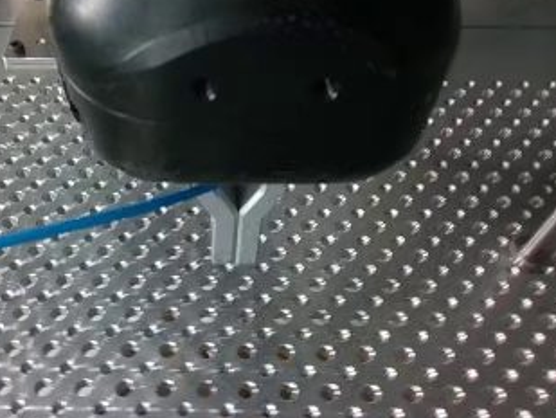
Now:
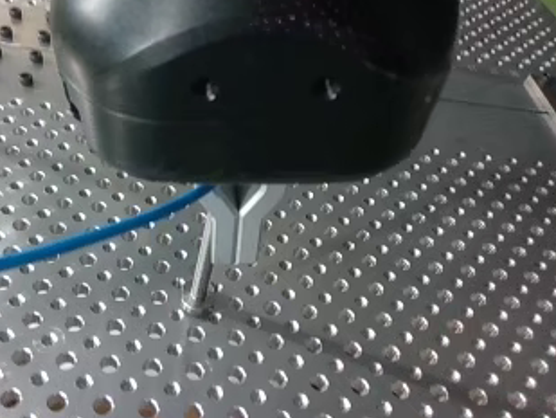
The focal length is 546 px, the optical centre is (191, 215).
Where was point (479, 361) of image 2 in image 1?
out of view
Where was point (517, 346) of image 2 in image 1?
out of view
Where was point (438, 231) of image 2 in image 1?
out of view
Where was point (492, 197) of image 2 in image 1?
out of view
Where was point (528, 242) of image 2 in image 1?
out of view
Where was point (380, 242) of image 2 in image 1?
out of view
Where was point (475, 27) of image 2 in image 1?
out of view
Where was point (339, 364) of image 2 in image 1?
out of view
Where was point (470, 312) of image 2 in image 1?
out of view
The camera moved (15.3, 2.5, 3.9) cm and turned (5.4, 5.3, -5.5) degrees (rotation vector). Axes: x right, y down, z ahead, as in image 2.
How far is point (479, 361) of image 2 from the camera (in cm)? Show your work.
Same point in image 1: out of view, so can't triangulate
Depth ≈ 28.2 cm
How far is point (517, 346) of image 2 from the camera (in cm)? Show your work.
Same point in image 1: out of view, so can't triangulate
Depth ≈ 29.2 cm
